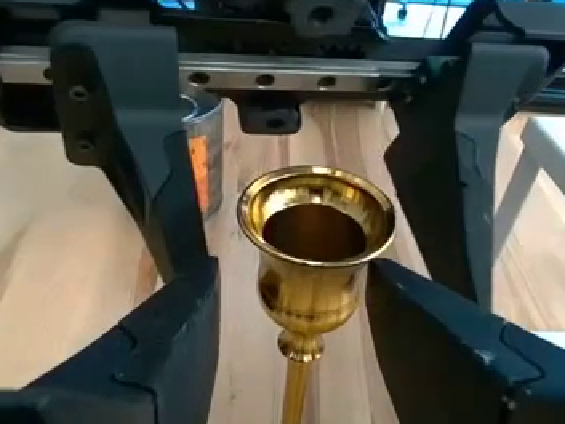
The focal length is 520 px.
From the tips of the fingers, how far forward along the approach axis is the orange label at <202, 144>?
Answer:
~24.5 cm
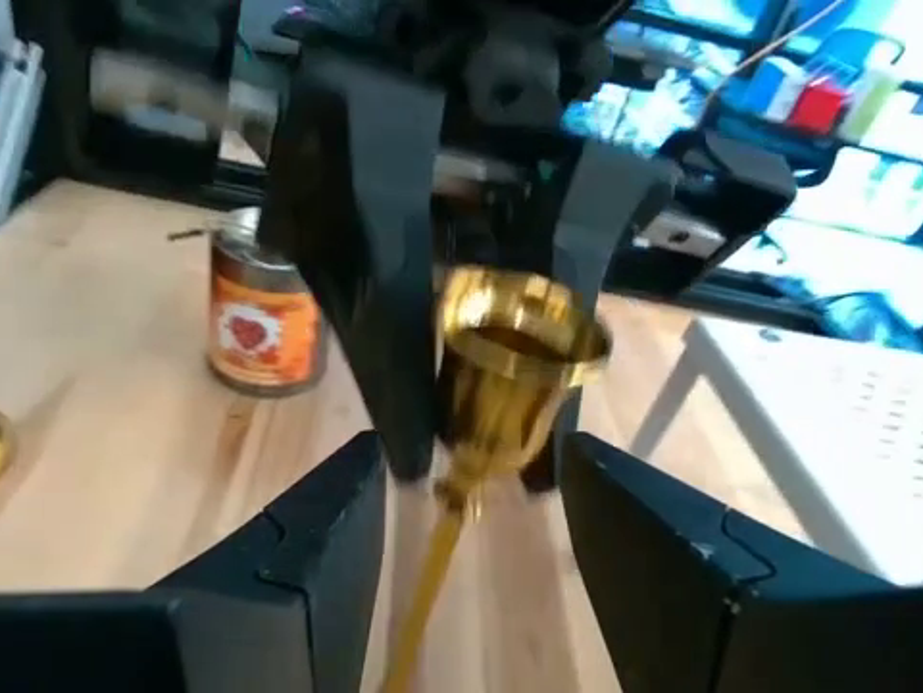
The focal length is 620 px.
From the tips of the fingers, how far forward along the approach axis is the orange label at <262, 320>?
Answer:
~23.5 cm
